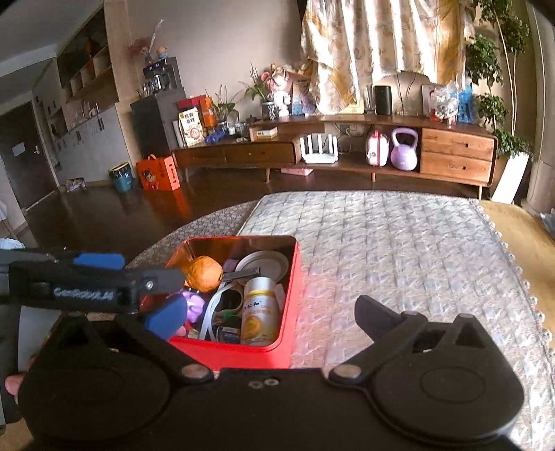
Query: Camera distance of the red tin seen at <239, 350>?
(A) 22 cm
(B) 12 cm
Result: (A) 22 cm
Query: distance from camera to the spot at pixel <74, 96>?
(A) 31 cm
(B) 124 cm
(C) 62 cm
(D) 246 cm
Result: (D) 246 cm
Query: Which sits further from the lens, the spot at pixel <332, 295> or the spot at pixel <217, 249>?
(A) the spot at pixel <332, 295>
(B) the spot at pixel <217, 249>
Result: (B) the spot at pixel <217, 249>
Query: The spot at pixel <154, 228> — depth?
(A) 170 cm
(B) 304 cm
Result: (A) 170 cm
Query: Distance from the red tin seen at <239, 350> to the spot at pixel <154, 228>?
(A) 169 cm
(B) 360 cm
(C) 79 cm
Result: (A) 169 cm
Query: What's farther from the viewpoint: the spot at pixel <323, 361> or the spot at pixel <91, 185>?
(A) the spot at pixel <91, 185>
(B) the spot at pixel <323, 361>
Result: (A) the spot at pixel <91, 185>
